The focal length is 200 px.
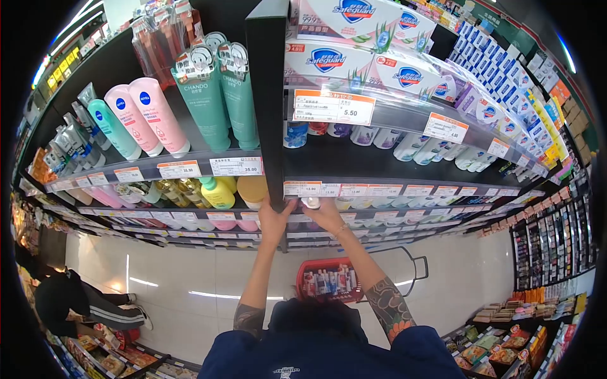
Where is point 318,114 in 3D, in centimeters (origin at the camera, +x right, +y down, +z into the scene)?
(1.3, -9.8, 20.7)

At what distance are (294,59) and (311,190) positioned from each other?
0.293 m

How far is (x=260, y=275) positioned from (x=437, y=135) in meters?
0.450

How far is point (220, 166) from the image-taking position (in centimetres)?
31.0

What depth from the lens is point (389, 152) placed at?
18.24 inches

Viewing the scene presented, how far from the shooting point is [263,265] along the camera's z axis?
1.394 ft

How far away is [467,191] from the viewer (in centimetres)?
46.8

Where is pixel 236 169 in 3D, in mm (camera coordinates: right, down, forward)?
(-123, -54, 318)

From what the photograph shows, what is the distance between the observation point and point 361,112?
0.682 feet

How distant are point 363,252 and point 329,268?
92.6 cm

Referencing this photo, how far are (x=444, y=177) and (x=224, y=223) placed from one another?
0.859 metres

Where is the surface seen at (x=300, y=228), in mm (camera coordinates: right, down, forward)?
(-29, 125, 873)

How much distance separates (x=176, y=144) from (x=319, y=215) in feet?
1.145

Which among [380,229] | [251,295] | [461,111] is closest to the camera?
[461,111]

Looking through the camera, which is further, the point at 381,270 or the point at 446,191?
the point at 446,191

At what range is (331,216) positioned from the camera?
1.508 feet

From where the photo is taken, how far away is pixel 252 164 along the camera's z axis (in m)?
0.316

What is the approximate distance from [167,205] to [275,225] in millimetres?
416

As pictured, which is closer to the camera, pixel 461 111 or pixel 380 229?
pixel 461 111

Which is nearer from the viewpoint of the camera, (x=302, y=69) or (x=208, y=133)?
(x=302, y=69)

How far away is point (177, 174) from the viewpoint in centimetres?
30.8

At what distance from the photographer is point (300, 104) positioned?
197 mm

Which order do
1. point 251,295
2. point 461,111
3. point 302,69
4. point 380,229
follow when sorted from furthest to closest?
point 380,229
point 251,295
point 461,111
point 302,69
